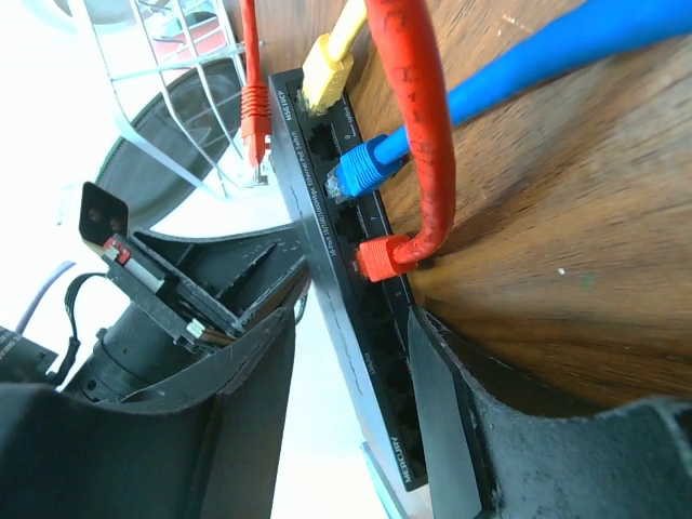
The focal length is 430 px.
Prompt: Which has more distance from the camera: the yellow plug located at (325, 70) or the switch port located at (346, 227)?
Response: switch port

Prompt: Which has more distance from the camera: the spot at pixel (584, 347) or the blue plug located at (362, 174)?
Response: blue plug located at (362, 174)

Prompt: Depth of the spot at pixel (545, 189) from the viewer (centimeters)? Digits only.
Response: 6.8

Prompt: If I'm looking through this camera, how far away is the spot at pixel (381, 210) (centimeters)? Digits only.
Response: 15.2

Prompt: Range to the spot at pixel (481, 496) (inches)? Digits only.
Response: 2.8

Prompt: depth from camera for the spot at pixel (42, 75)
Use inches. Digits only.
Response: 24.9

